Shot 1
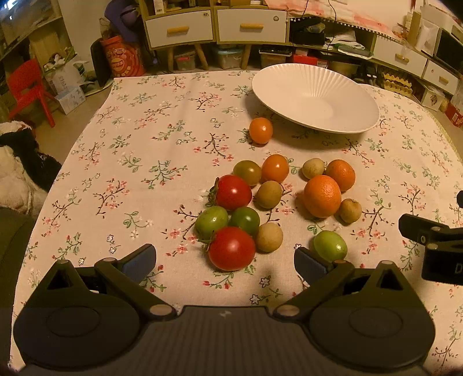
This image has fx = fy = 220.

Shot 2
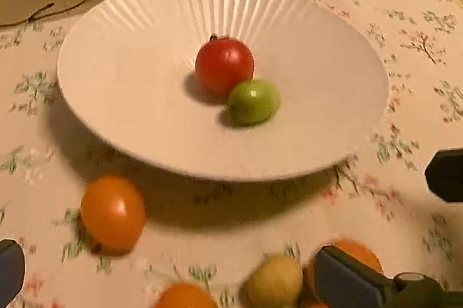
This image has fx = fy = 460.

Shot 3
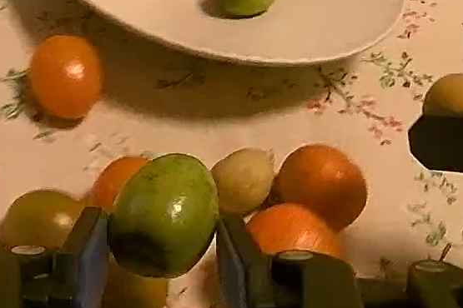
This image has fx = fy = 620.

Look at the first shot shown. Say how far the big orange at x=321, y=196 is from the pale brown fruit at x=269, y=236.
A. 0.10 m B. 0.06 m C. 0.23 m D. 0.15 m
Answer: B.
